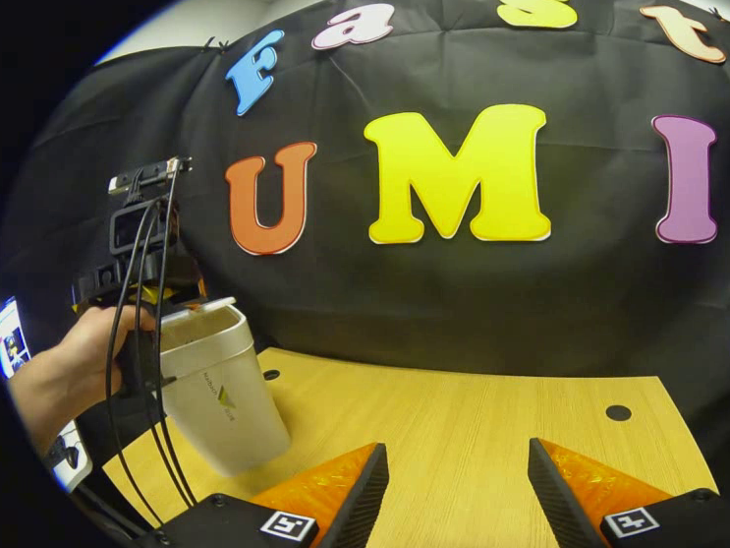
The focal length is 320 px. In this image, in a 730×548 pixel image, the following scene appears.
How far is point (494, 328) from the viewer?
0.63m

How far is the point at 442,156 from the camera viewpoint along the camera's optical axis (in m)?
0.58

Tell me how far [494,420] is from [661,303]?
45.9cm

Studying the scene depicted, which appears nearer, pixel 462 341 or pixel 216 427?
pixel 216 427

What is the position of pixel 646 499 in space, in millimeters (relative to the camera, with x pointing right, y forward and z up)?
(86, 44, -86)

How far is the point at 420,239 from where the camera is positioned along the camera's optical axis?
0.64 m

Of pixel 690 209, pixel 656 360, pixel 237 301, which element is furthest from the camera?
pixel 237 301

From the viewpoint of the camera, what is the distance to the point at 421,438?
1.699ft

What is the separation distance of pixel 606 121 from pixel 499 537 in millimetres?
832

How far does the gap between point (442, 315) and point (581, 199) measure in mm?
404

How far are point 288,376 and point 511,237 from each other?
0.70 metres

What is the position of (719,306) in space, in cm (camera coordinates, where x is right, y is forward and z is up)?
(73.9, 33.6, -5.3)

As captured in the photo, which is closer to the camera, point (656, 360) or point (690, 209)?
point (690, 209)

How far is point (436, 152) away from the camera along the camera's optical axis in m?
0.58

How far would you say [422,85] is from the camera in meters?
0.57

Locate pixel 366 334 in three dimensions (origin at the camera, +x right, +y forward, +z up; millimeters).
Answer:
(2, 780, -169)

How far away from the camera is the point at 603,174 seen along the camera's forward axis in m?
0.43

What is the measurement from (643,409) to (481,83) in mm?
867

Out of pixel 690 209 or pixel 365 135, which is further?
pixel 365 135

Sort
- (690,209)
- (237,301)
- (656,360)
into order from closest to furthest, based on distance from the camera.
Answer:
(690,209) < (656,360) < (237,301)

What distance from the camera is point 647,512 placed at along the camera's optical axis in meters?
0.04

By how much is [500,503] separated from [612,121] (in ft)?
2.62

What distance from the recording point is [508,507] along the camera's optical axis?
305 mm
